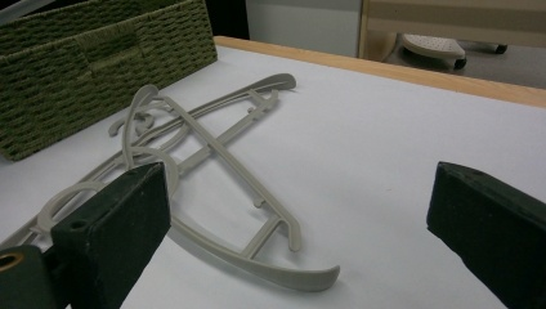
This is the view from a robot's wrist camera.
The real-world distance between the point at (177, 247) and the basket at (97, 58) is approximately 334 mm.
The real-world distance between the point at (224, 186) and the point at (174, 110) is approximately 179 mm.
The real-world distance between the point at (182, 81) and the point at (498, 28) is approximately 1306 mm.
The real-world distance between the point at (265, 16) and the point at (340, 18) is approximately 482 mm.
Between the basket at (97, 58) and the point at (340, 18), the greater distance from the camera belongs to the point at (340, 18).
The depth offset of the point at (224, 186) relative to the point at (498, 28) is -829 mm.
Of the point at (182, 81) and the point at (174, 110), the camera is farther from the point at (182, 81).
